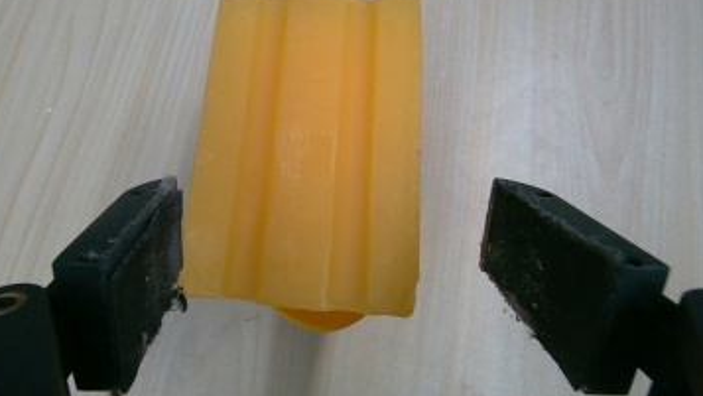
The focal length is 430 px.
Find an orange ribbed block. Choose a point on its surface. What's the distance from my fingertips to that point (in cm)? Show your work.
Where the fingertips would meet: at (332, 206), depth ≈ 11.4 cm
Orange ribbed block: at (302, 223), depth ≈ 12.5 cm
Forward = object depth - fingertip depth = 12.5 - 11.4 = 1.1 cm
Right of the fingertips ≈ -0.8 cm
Down from the fingertips ≈ 0.6 cm
Total distance = √(forward² + right² + down²) = √(1.1² + (-0.8)² + 0.6²) = 1.5 cm
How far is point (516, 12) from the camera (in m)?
0.235
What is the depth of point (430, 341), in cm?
19.3
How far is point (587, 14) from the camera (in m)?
0.230
